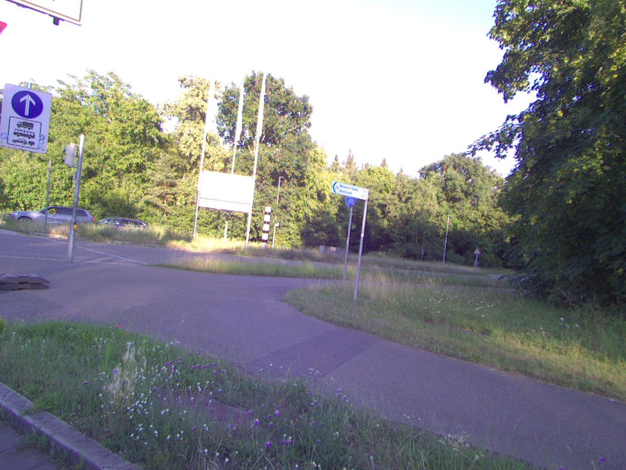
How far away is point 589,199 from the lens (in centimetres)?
1018

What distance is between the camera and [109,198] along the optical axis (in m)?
40.8

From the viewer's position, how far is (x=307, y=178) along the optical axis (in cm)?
5697

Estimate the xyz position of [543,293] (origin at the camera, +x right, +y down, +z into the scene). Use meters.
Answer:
(7.77, 1.92, 13.35)

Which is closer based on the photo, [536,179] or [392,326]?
[392,326]

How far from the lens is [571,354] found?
613 centimetres

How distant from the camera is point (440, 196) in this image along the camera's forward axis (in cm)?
7320

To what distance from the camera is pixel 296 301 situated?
26.4ft

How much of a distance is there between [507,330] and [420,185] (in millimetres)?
59398

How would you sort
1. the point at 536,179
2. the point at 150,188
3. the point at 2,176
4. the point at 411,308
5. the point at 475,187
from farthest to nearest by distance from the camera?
the point at 475,187, the point at 150,188, the point at 2,176, the point at 536,179, the point at 411,308

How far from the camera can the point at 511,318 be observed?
915 centimetres

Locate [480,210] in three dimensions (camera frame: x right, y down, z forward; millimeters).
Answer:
(31724, -4478, 74917)

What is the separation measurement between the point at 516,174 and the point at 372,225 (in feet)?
189

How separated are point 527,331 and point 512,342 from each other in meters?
1.24

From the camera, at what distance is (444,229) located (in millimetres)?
71747

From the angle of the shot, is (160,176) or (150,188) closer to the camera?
(160,176)

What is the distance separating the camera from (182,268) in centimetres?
1232

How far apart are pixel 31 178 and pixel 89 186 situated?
16.8ft

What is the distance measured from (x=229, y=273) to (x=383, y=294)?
5.57 m

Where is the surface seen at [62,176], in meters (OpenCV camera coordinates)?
(-25.76, -5.79, 38.76)

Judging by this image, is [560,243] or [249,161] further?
[249,161]

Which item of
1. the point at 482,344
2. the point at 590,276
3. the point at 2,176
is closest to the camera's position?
the point at 482,344

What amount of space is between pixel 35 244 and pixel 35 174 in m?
28.4
